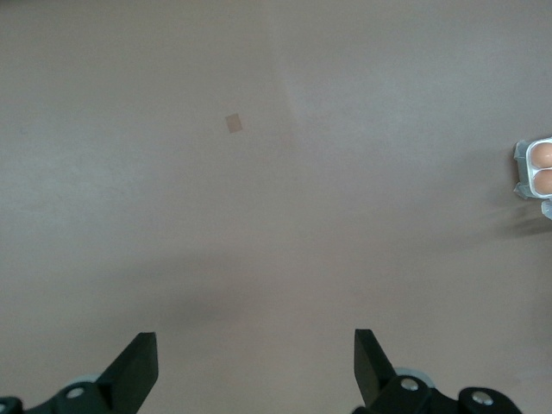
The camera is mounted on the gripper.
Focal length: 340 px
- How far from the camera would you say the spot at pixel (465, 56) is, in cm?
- Approximately 56.8 centimetres
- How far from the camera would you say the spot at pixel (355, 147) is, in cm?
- Approximately 58.7 centimetres
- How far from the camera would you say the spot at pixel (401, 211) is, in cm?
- Approximately 59.8 centimetres
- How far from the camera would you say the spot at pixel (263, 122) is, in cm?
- Approximately 58.3 centimetres
